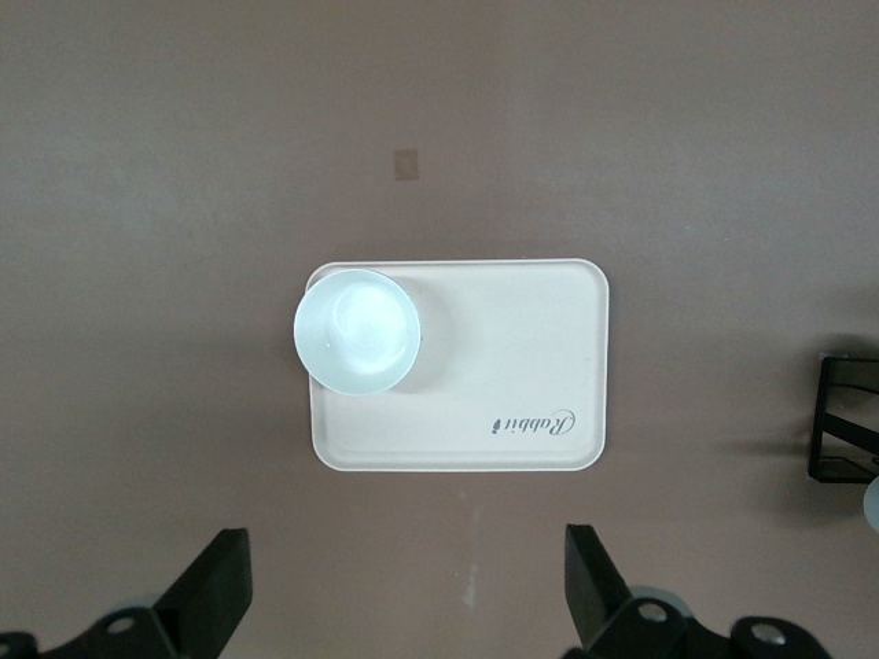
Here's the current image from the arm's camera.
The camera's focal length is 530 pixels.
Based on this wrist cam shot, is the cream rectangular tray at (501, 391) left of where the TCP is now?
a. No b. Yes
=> a. No
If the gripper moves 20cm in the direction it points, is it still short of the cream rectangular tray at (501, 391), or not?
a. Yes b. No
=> a. Yes
